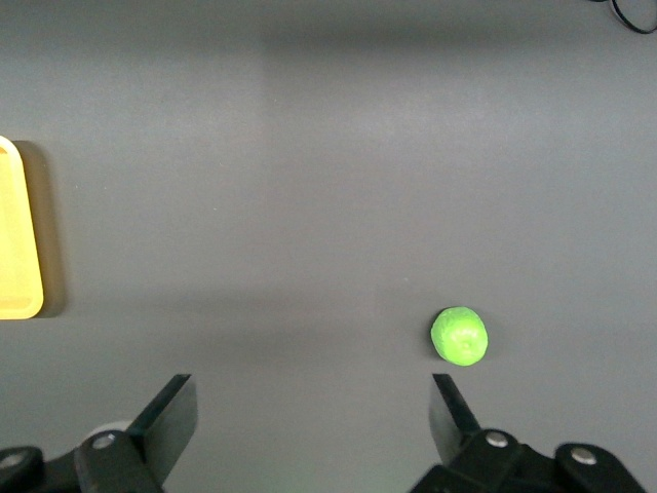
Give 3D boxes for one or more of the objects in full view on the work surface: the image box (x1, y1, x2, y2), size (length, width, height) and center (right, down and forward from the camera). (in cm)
1. green ball: [431, 306, 488, 366]; [6.7, 6.6, 7.1]; [17.6, 11.6, 54.9] cm

